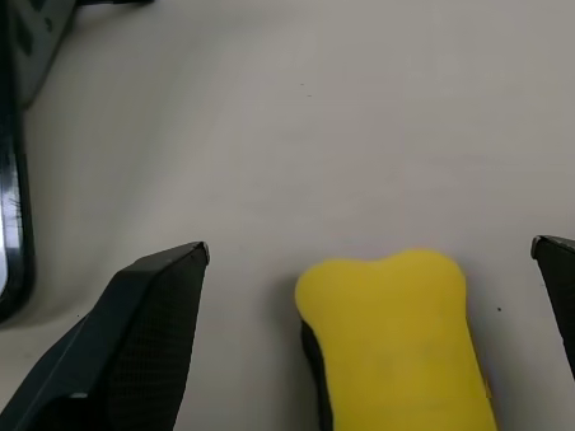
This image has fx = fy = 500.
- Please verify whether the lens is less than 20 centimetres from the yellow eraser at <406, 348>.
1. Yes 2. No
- 1
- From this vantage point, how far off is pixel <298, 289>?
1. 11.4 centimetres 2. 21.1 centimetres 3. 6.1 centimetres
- 1
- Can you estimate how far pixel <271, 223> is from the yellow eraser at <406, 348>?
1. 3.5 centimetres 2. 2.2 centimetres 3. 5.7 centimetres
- 3
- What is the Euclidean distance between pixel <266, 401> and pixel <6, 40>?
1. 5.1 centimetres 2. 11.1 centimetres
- 2
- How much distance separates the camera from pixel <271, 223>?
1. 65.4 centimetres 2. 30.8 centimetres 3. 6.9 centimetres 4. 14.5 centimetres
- 4
